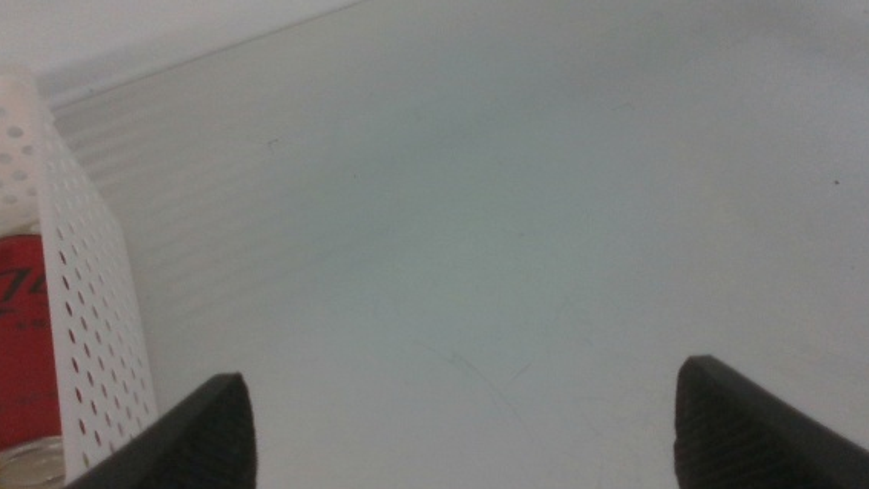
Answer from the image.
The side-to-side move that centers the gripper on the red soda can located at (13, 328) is 25cm left.
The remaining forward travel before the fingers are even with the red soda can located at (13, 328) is 24cm.
